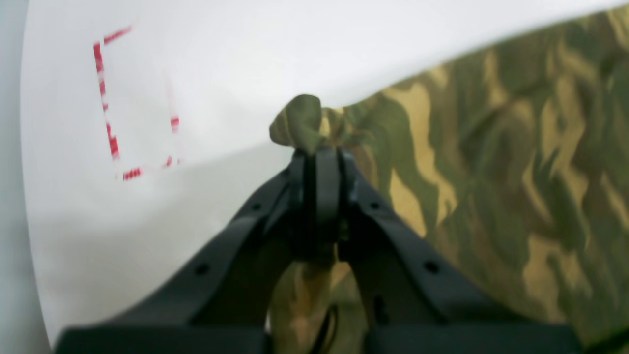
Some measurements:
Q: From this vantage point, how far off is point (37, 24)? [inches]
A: 14.6 inches
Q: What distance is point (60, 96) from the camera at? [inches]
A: 13.0 inches
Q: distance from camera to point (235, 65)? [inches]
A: 9.4 inches
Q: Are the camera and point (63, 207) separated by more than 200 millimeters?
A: yep
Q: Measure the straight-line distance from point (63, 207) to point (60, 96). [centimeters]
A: 14.4 centimeters
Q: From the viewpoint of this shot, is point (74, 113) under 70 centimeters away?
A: yep
